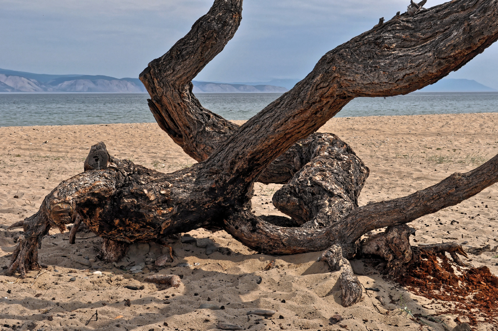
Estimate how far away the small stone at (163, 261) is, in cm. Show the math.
Edge pixels: (155, 265), (170, 257)
True span ≈ 19.7 cm
Apparent span = √((170 − 155)² + (265 − 257)²) = 17 px
Focal length ≈ 360 px
Depth = focal length × true span ÷ apparent span = 360 × 19.7 ÷ 17 = 417.2 cm
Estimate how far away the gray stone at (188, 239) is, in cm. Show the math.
Edge pixels: (181, 239), (196, 240)
True span ≈ 19.7 cm
Apparent span = √((196 − 181)² + (240 − 239)²) = 15 px
Depth = focal length × true span ÷ apparent span = 360 × 19.7 ÷ 15 = 472.8 cm
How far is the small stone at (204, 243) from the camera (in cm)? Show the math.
Edge pixels: (196, 243), (214, 242)
True span ≈ 23.6 cm
Apparent span = √((214 − 196)² + (243 − 242)²) = 18 px
Depth = focal length × true span ÷ apparent span = 360 × 23.6 ÷ 18 = 472.0 cm
